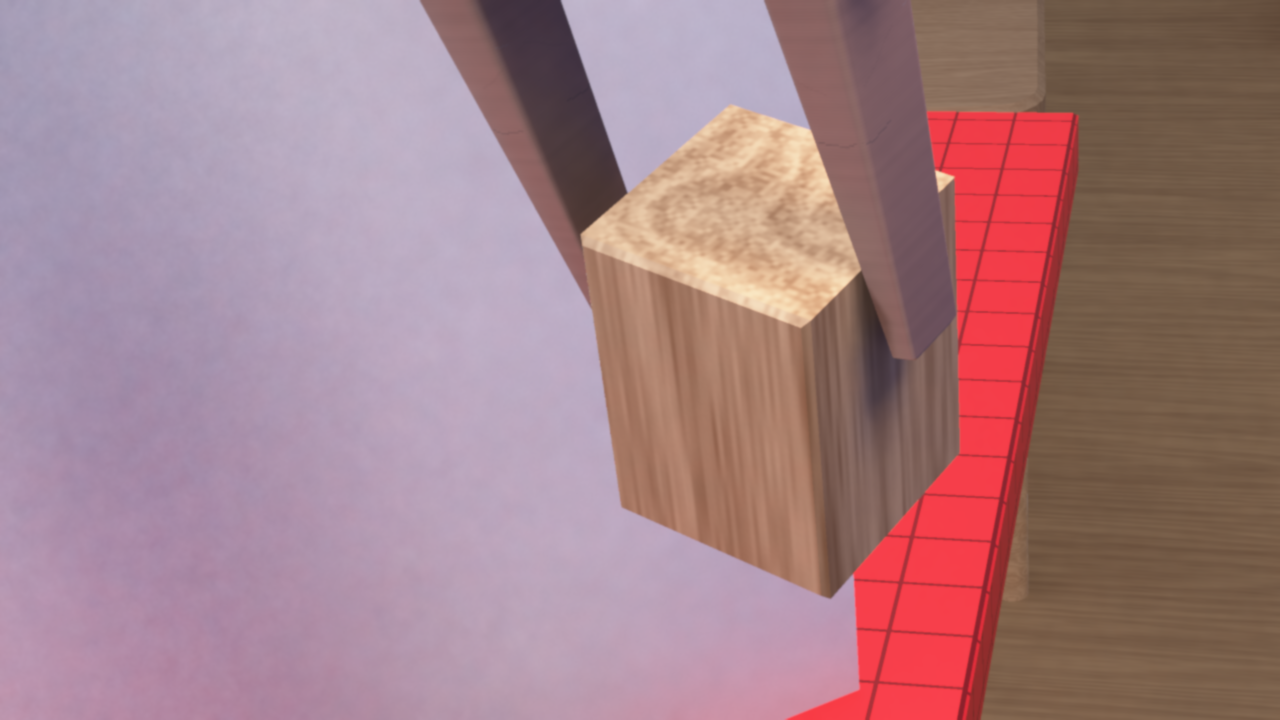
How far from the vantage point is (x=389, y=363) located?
0.541m

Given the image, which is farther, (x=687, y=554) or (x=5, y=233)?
(x=687, y=554)

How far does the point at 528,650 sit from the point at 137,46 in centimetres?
19.3

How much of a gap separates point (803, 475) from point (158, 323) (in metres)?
0.191

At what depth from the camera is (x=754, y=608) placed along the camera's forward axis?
0.624 m

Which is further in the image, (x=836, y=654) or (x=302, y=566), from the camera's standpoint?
(x=836, y=654)

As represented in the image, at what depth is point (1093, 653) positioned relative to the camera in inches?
76.07

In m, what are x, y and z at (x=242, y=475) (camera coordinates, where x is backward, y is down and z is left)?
(-0.534, 0.026, 0.091)

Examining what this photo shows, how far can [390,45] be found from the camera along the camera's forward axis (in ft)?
1.669

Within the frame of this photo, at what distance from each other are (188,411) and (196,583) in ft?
0.145

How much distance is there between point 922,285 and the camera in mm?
361

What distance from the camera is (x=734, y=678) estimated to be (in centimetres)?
63.1

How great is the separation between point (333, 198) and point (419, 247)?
0.025m

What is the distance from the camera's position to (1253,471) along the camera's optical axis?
2.153m

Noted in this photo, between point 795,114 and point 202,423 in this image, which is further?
point 795,114

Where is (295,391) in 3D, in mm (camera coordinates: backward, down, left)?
(-532, 7, 78)

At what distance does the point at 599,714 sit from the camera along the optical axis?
0.613 meters
